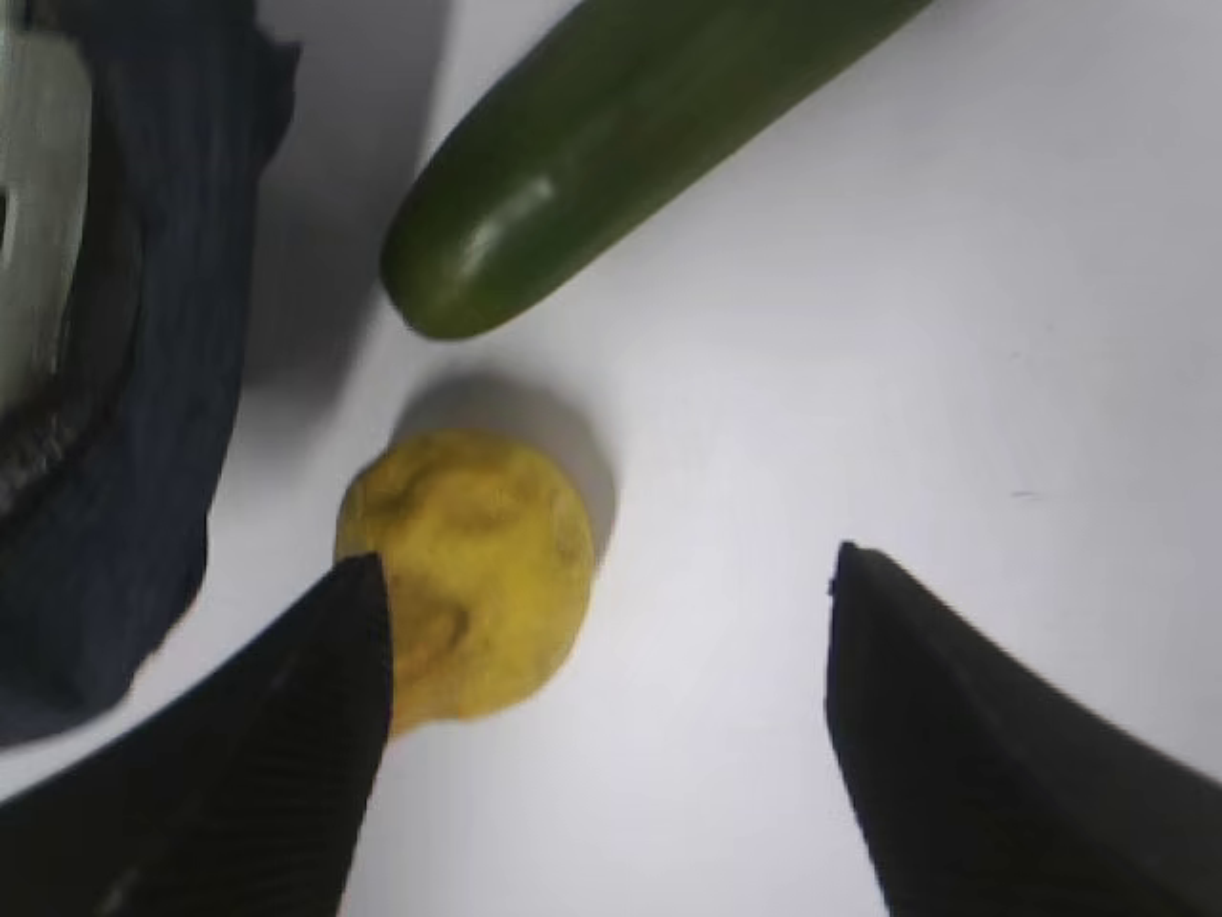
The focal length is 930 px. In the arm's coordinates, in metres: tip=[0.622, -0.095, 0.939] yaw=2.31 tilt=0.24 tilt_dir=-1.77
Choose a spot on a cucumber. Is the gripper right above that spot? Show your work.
Cucumber: at (638, 94)
Spot straight below the gripper: (674, 390)
Offset right in the image ≈ -0.007 m
Offset up in the image ≈ 0.077 m
Image right, in the arm's axes = (cos(yaw), sin(yaw)) = (cos(2.31), sin(2.31)) = (-0.674, 0.739)
Image up, in the arm's axes = (-sin(yaw), cos(yaw)) = (-0.739, -0.674)
Move = offset right × image right + offset up × image up = -0.007 × (-0.674, 0.739) + 0.077 × (-0.739, -0.674) = (-0.052, -0.057) m
Target = tip + move = (0.622, -0.095) + (-0.052, -0.057) = (0.570, -0.152) m
Distance to move = √((-0.052)² + (-0.057)²) = 0.077 m
Lined up (within 0.02 m)? 0.077 ≥ 0.02, so no
